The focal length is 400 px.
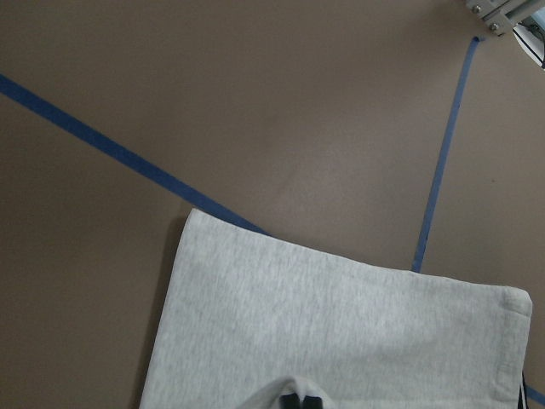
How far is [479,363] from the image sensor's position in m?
0.358

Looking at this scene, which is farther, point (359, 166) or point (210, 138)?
point (359, 166)

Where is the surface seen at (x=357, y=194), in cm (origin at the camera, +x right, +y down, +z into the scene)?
(7.2, -1.0, 33.8)

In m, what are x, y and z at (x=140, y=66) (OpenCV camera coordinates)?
(-0.093, -0.099, 0.279)

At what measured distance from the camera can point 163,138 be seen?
274 mm

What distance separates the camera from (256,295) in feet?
0.914

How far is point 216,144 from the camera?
29.1 centimetres

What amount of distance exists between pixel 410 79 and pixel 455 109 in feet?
0.213

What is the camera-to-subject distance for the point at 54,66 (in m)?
0.253

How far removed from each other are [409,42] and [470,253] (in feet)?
0.735

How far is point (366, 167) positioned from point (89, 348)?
0.252 meters

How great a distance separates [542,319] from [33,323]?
0.456 metres

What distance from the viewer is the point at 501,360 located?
1.208 ft

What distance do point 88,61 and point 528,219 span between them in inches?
17.84

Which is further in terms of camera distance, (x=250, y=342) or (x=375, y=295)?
(x=375, y=295)

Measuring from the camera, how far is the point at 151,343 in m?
0.242

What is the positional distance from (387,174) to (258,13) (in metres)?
0.178

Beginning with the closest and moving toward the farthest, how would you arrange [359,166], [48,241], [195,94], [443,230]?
[48,241], [195,94], [359,166], [443,230]

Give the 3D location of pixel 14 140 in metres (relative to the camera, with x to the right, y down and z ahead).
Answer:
(-0.153, -0.040, 0.234)

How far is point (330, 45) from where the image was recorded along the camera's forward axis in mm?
363

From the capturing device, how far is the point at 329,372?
11.37 inches

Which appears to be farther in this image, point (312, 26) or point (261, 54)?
point (312, 26)

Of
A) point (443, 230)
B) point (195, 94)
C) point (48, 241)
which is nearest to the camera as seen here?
point (48, 241)
